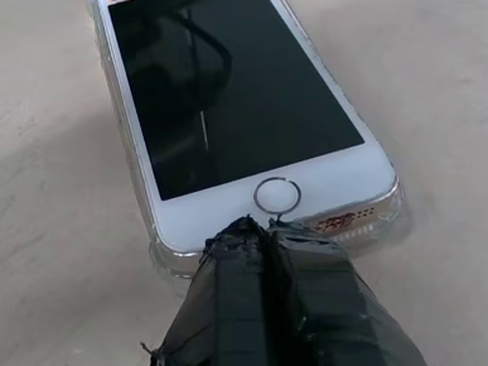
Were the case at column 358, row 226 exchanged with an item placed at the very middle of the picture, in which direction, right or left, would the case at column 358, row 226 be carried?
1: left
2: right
1
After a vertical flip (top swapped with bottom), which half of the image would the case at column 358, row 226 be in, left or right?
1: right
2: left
1
